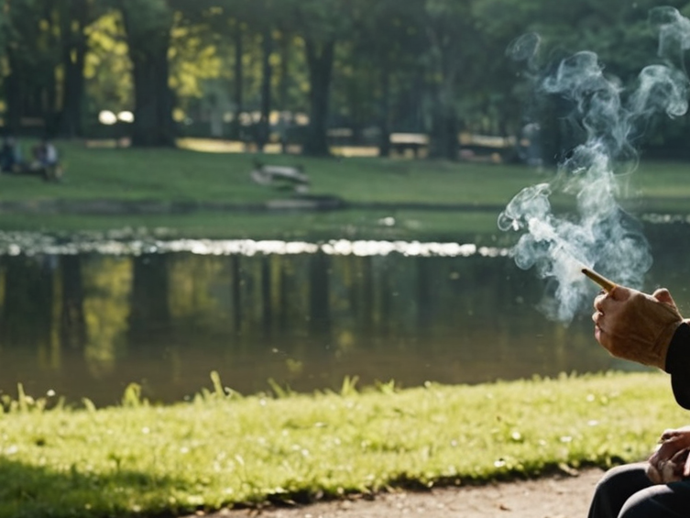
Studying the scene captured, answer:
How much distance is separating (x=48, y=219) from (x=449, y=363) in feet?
58.1

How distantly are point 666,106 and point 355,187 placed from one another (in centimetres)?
3564

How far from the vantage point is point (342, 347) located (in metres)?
13.4

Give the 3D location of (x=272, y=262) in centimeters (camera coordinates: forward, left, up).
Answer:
(2136, 97, -4)

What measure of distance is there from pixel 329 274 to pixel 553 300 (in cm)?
382

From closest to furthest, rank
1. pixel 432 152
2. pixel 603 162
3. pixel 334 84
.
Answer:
pixel 603 162, pixel 432 152, pixel 334 84

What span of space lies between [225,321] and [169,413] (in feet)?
20.3

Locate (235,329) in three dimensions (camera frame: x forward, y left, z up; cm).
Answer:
(1461, 100, -65)

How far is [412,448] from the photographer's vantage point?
299 inches

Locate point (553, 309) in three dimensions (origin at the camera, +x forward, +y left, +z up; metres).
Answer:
(15.85, -2.11, -0.51)

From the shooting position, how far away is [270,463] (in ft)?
23.6

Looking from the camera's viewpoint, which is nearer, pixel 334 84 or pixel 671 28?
pixel 671 28

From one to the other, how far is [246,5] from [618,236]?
4528 centimetres

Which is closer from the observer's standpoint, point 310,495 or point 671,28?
point 671,28

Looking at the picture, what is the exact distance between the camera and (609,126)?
4.42 metres

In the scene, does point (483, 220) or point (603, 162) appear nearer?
point (603, 162)

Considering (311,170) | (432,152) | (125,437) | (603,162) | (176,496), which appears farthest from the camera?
(432,152)

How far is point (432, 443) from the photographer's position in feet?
25.3

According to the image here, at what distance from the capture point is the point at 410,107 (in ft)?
229

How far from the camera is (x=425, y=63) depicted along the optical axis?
174 feet

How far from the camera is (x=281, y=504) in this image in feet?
21.7

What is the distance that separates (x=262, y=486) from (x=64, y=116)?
47932 mm

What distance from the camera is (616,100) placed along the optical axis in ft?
14.8
